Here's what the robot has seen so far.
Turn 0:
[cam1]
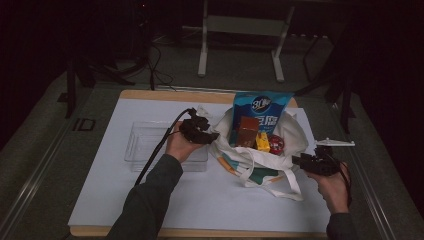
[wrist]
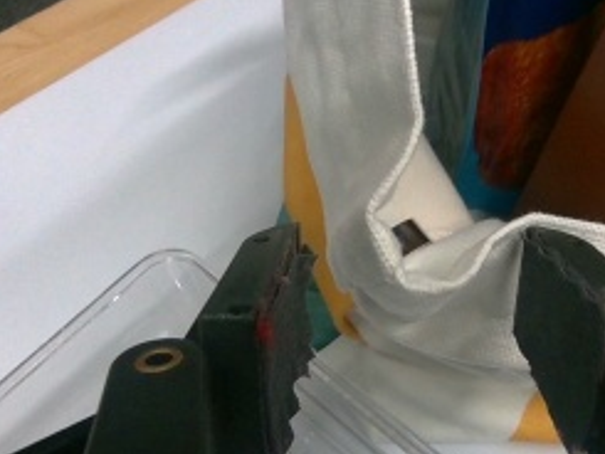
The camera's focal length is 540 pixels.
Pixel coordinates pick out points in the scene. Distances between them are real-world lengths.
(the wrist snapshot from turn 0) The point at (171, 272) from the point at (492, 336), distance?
Close to 15.0 cm.

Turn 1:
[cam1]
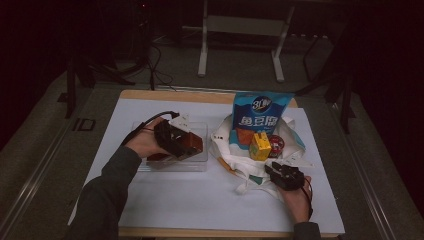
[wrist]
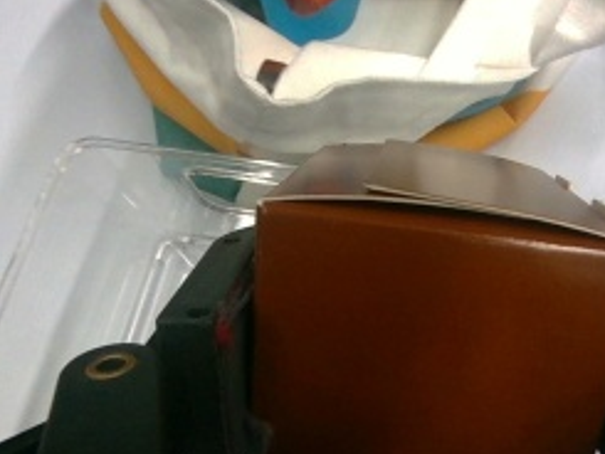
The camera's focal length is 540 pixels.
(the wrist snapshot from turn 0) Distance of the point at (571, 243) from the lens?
Roughly 9.3 cm.

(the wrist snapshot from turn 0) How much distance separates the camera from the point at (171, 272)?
It's about 23.6 cm away.

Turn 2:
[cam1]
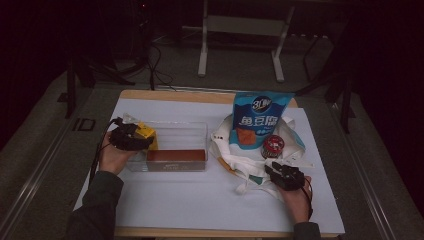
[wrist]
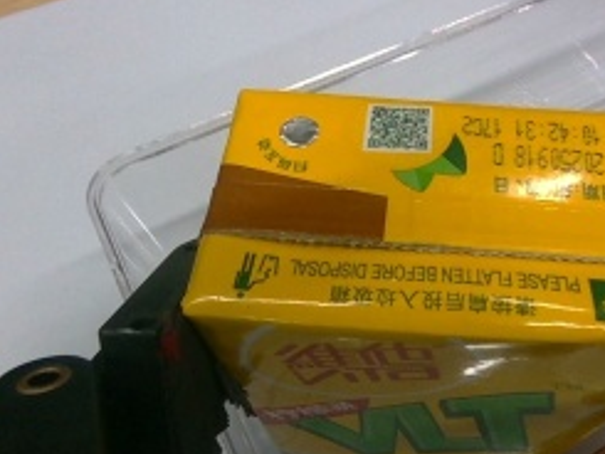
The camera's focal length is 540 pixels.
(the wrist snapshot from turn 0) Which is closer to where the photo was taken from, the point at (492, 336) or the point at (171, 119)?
That's the point at (492, 336).

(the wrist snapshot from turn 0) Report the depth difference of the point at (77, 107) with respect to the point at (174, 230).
by 4.3 cm

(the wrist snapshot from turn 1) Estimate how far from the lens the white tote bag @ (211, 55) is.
The white tote bag @ (211, 55) sits about 17.6 cm away.

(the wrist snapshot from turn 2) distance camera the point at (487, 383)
I'd estimate 7.7 cm.

